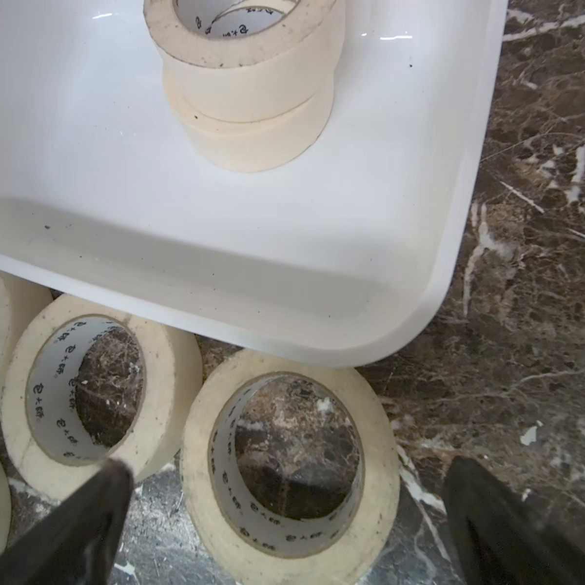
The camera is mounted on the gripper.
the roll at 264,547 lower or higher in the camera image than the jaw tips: lower
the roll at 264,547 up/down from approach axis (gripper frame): down 8.8 cm
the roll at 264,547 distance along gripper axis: 2.8 cm
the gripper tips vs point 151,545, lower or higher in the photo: higher
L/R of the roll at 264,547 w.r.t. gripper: left
